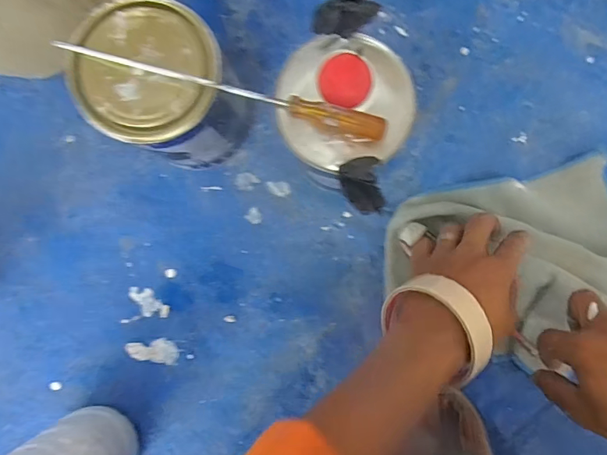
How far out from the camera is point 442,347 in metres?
0.289

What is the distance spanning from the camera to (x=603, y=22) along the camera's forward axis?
1.392 ft

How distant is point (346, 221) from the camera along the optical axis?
0.441 metres

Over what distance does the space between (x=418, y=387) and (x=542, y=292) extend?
0.613 feet

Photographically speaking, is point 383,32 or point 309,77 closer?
point 309,77

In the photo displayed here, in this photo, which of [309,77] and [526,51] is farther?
[526,51]

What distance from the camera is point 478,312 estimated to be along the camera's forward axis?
0.306 m

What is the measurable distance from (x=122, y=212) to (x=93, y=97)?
15.8cm

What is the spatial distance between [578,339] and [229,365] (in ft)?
1.020

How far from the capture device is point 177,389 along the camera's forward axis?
0.446 metres

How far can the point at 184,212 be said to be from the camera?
1.504ft

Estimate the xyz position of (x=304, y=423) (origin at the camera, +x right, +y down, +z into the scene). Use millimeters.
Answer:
(1, 112, 251)

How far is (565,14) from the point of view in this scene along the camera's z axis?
429 millimetres

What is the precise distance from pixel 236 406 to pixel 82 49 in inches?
13.42

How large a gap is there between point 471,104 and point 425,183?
91mm

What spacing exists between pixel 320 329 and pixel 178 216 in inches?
7.29

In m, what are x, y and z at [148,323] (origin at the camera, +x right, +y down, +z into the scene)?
(-0.156, 0.097, 0.455)

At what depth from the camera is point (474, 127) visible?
43.0cm

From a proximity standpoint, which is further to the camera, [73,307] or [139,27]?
[73,307]

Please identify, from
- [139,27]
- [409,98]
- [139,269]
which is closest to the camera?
[409,98]

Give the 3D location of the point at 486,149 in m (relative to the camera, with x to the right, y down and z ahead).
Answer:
(0.185, -0.079, 0.431)

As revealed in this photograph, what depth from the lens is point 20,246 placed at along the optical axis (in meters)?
0.473

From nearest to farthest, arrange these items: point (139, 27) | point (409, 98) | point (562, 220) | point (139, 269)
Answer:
point (409, 98)
point (139, 27)
point (562, 220)
point (139, 269)
